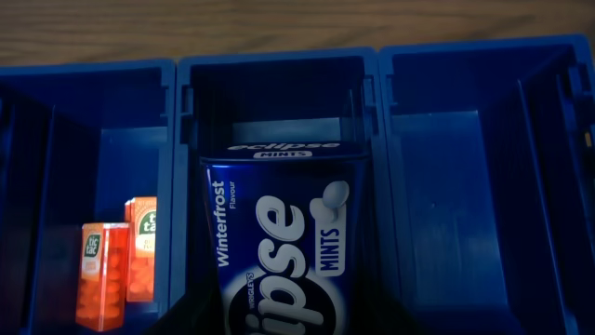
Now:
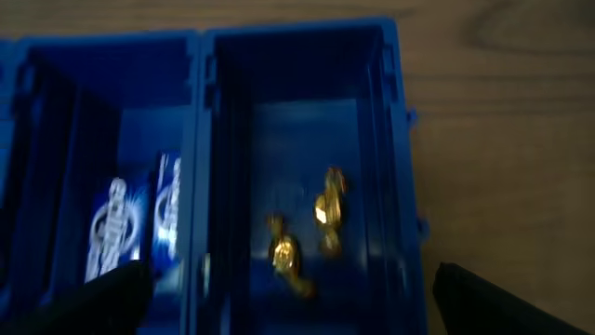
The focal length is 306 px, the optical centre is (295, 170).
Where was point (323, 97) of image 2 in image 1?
[446, 109]
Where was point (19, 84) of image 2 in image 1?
[186, 107]
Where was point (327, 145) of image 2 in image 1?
[451, 158]
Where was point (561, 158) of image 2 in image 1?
out of view
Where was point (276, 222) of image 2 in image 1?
hidden
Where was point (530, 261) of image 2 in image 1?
out of view
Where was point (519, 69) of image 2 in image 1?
out of view
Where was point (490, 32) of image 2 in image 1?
out of view
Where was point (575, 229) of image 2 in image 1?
out of view
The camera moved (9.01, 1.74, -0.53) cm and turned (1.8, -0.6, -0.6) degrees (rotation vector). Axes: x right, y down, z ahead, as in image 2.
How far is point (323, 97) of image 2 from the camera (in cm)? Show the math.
Same point in image 1: (446, 109)
Lens distortion: small
Corrected for the turn = (446, 109) rotated by (-1.8, 0.6, 0.6) degrees = (450, 120)
Parallax in x = 450 − 323 = 127 px
Pixels from centre = 450 − 295 = 155 px
Depth = (focal length × move right − pixels from centre × move ahead) ÷ parallax = (306 × 9.01 − 155 × (-0.53)) ÷ 127 = (2757.06 − (-82.15)) ÷ 127 = 2839.21 ÷ 127 = 22.4 cm
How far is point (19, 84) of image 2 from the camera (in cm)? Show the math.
Same point in image 1: (186, 107)
Lens distortion: small
Corrected for the turn = (186, 107) rotated by (-1.8, 0.6, 0.6) degrees = (191, 116)
Parallax in x = 191 − 19 = 172 px
Pixels from centre = 191 − 295 = -104 px
Depth = (focal length × move right − pixels from centre × move ahead) ÷ parallax = (306 × 9.01 − (-104) × (-0.53)) ÷ 172 = (2757.06 − 55.12) ÷ 172 = 2701.94 ÷ 172 = 15.7 cm
